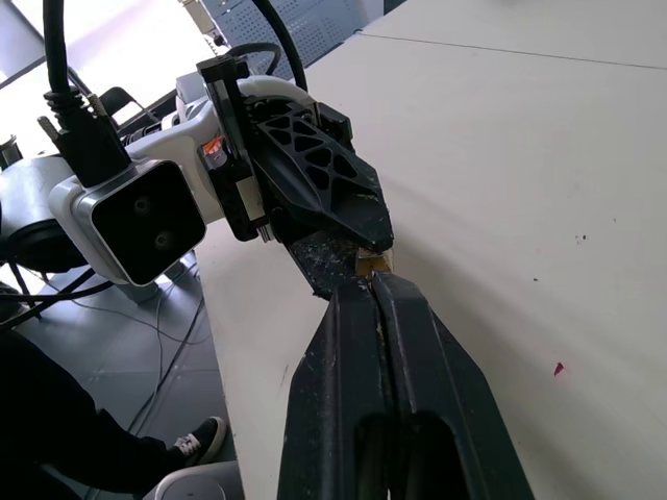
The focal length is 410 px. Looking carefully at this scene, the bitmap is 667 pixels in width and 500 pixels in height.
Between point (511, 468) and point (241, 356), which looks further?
point (241, 356)

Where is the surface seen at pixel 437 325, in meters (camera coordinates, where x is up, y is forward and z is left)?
(-0.013, 0.071, -0.019)

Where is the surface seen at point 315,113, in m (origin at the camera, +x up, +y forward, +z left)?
(0.054, 0.162, 0.005)

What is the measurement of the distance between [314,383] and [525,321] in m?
0.166

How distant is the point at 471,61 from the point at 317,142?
0.346 m

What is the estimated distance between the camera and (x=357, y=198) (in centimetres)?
11.9

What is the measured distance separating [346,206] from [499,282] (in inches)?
5.33

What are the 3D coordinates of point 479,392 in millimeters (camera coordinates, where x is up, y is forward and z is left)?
(-21, 61, -23)

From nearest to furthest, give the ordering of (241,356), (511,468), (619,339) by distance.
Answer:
1. (511,468)
2. (619,339)
3. (241,356)

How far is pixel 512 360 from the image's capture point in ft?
0.606

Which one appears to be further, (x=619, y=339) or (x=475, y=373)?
(x=619, y=339)

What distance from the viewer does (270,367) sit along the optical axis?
25.2 centimetres

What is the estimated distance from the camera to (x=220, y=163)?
0.472ft

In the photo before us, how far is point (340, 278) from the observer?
12.0cm

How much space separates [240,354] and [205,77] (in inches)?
7.51

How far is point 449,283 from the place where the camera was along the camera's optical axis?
0.231m

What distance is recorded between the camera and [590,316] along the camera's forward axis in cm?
18.3

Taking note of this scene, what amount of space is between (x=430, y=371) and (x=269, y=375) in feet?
0.661

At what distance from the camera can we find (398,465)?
0.200 ft

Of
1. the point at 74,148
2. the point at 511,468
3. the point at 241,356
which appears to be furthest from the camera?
the point at 241,356

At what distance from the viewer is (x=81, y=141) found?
126 mm

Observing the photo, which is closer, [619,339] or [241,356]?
[619,339]

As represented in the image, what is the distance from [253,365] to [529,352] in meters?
0.160
